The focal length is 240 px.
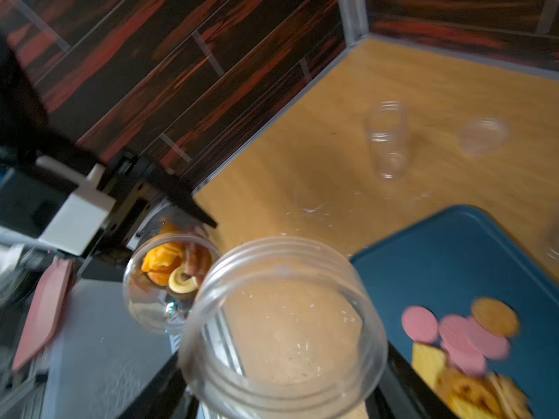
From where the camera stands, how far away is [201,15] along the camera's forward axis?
0.544m

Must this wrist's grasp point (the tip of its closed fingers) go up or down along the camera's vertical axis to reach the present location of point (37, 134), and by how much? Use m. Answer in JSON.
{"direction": "up", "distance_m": 0.106}

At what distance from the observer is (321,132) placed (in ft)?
1.924

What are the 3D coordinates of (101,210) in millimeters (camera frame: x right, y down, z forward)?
(-102, 1, 134)

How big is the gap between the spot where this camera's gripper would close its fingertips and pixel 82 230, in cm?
12.4

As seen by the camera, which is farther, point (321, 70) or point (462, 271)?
point (321, 70)

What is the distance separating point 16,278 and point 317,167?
1.362 meters

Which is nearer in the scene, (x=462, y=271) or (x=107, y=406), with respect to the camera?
(x=462, y=271)

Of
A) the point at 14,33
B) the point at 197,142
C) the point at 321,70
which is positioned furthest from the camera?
the point at 321,70

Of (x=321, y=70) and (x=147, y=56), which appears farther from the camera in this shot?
(x=321, y=70)

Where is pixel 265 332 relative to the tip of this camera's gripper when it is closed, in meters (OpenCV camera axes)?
(-0.005, -0.014, -0.023)

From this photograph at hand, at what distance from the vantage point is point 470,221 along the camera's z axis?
0.352 metres

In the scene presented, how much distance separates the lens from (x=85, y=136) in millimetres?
567

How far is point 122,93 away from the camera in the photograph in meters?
0.554

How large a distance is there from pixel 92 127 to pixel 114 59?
0.532 ft

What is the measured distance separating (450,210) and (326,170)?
23.9 centimetres

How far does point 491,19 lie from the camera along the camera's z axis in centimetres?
43.5

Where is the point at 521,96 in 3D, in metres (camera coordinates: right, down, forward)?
(0.420, -0.183, 0.406)

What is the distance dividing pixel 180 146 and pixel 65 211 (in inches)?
24.17

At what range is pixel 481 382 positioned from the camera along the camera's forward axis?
263mm

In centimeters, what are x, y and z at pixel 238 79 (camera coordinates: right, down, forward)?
(-11.7, -34.4, 66.0)

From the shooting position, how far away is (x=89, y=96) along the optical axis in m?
0.530

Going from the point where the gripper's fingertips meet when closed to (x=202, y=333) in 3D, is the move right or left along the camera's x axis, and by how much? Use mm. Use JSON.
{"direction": "left", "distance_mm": 24}

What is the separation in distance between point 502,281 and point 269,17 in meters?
0.712

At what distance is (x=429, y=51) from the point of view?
1.807 ft

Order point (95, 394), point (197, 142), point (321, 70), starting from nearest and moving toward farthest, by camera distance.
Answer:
point (95, 394) → point (197, 142) → point (321, 70)

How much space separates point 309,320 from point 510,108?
0.549m
